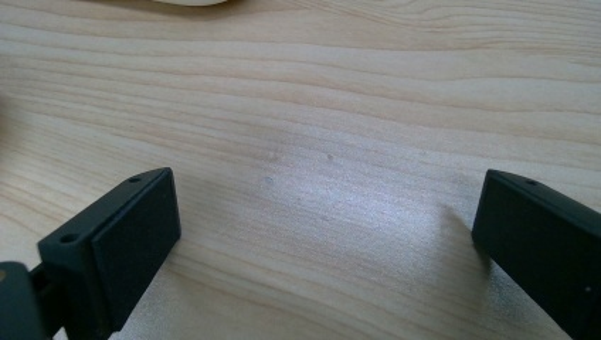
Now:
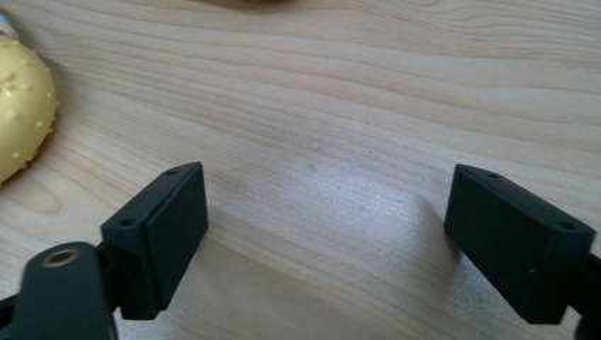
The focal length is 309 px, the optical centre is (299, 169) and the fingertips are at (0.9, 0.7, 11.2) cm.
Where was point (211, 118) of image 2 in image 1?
[160, 134]
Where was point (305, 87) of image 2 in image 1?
[258, 93]
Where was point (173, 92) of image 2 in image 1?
[117, 110]
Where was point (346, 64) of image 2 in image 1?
[300, 66]
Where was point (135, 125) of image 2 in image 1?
[75, 149]
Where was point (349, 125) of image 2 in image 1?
[307, 131]
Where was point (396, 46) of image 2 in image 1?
[350, 43]
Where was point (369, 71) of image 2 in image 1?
[324, 72]
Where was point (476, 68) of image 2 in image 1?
[435, 61]
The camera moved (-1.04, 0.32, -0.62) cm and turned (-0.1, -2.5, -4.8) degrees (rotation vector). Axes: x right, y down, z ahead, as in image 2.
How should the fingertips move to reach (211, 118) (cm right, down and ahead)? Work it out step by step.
Same point in image 1: (160, 134)
Lens distortion: small
Without the rotation = (160, 134) rotated by (0.1, 2.5, 4.8) degrees = (179, 123)
Shift in x = 179 − 211 = -32 px
Pixels from centre = 179 − 299 = -120 px
Depth = (focal length × move right − pixels from centre × move ahead) ÷ shift = (309 × (-1.04) − (-120) × (-0.62)) ÷ (-32) = (-321.36 − 74.4) ÷ (-32) = -395.76 ÷ (-32) = 12.4 cm
Right of the camera = (x − centre x) × depth ÷ focal length = (211 − 299) × 12.4 ÷ 309 = -3.5 cm
Down from the camera = (y − centre y) × depth ÷ focal length = (118 − 169) × 12.4 ÷ 309 = -2.0 cm
Offset = (right, down, depth) − fingertips = (-3.5, -2.0, 12.4) − (0.9, 0.7, 11.2) = (-4.4, -2.7, 1.2) cm
Would closing now pinch that exact spot? no
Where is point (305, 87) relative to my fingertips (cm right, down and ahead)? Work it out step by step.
Same point in image 1: (258, 93)
Lens distortion: small
Without the rotation = (258, 93) rotated by (0.1, 2.5, 4.8) degrees = (278, 90)
Shift in x = 278 − 305 = -27 px
Pixels from centre = 278 − 299 = -21 px
Depth = (focal length × move right − pixels from centre × move ahead) ÷ shift = (309 × (-1.04) − (-21) × (-0.62)) ÷ (-27) = (-321.36 − 13.02) ÷ (-27) = -334.38 ÷ (-27) = 12.4 cm
Right of the camera = (x − centre x) × depth ÷ focal length = (305 − 299) × 12.4 ÷ 309 = 0.2 cm
Down from the camera = (y − centre y) × depth ÷ focal length = (87 − 169) × 12.4 ÷ 309 = -3.3 cm
Offset = (right, down, depth) − fingertips = (0.2, -3.3, 12.4) − (0.9, 0.7, 11.2) = (-0.7, -4.0, 1.2) cm
Would closing now pinch that exact spot? no
